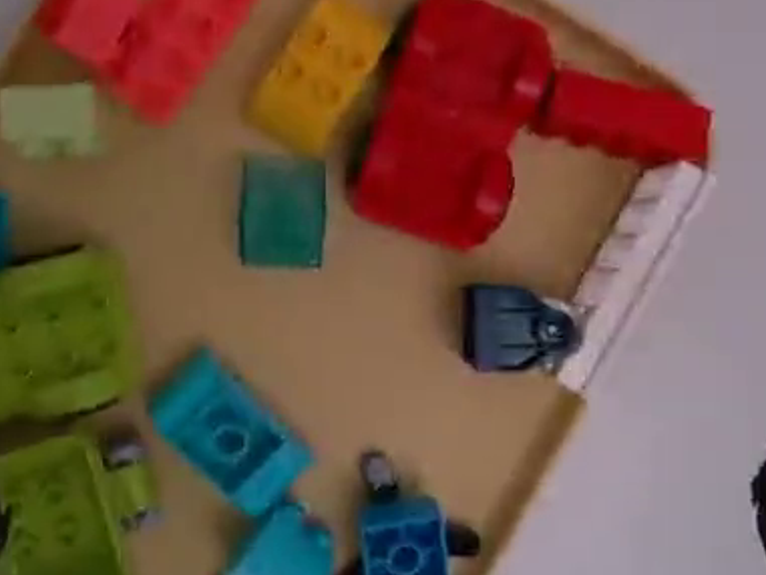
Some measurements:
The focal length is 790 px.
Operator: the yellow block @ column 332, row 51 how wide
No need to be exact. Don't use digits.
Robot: three centimetres
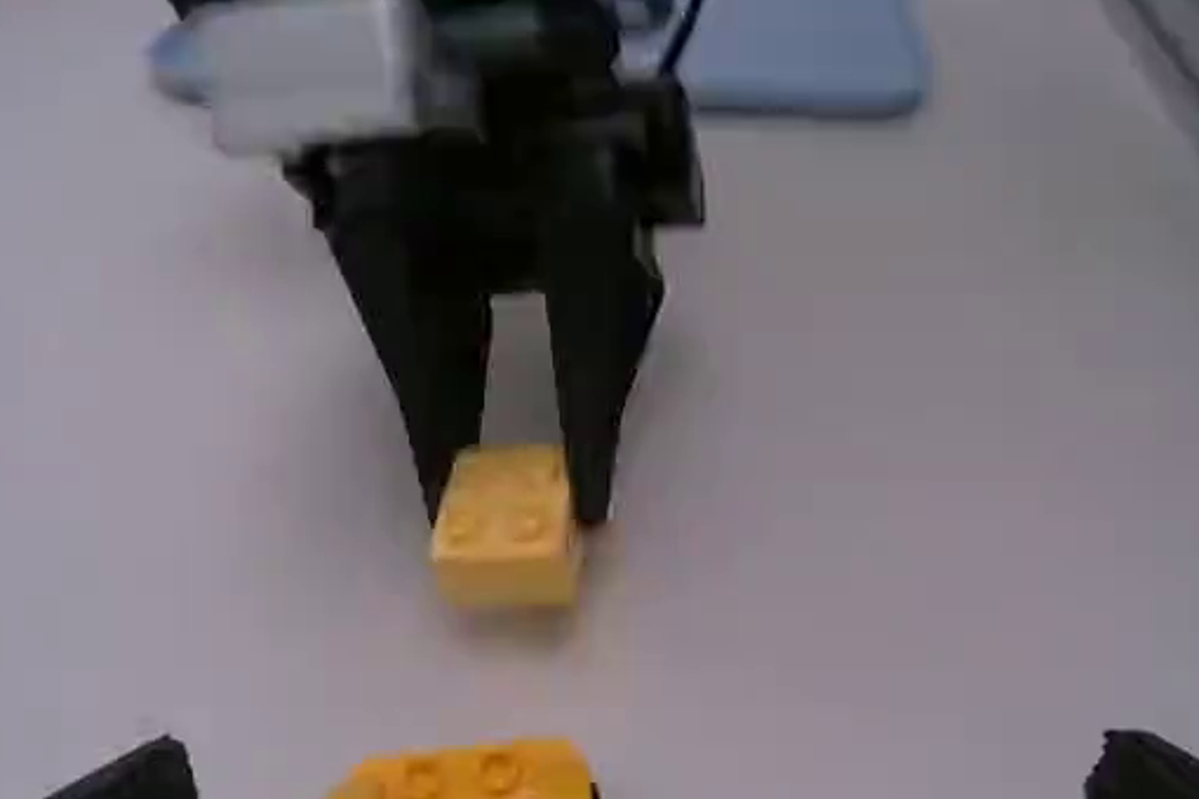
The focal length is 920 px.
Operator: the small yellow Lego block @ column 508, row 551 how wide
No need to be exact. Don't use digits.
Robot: three centimetres
